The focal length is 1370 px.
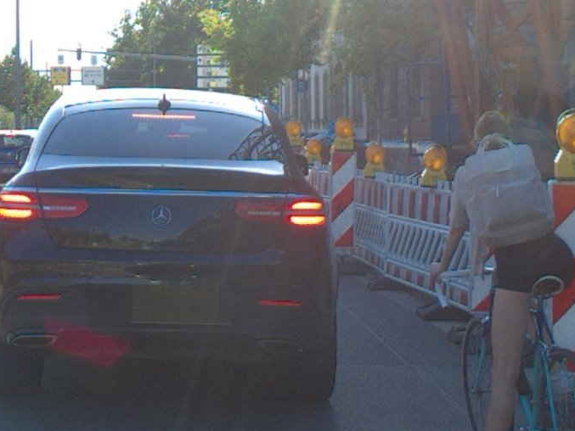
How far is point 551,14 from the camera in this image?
1761 cm

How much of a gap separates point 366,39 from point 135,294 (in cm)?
2401

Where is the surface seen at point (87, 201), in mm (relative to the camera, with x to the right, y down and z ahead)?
(-1000, -65, 6840)

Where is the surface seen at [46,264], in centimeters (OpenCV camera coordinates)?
(-123, 24, 699)

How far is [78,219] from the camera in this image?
7055 mm

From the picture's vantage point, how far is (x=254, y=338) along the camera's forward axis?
703cm

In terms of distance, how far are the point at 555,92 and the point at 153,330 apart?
940cm

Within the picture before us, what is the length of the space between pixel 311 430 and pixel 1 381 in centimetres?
167

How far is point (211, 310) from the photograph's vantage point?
22.9ft

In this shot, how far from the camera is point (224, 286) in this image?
23.3ft

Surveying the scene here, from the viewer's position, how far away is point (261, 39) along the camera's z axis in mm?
43295

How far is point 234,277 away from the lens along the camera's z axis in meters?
7.00

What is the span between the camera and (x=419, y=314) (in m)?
11.9

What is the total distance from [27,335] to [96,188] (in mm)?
805

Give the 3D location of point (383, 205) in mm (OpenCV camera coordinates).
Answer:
(1048, -103, 15245)

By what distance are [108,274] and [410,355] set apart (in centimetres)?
345

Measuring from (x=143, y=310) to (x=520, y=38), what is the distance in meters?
11.0

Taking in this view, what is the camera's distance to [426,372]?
29.8ft
